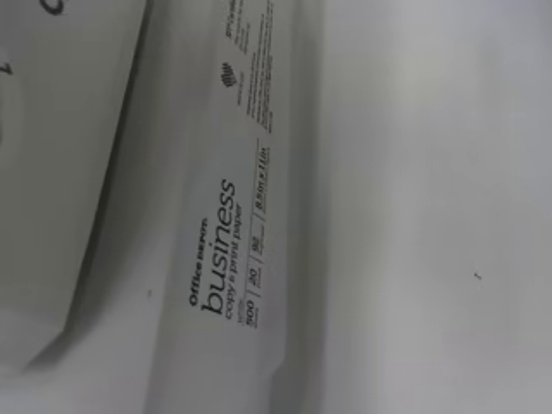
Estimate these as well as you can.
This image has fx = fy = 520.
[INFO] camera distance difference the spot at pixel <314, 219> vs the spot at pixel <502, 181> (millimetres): 28
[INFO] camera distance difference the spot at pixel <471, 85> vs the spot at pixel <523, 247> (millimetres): 25
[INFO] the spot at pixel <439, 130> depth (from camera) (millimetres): 177
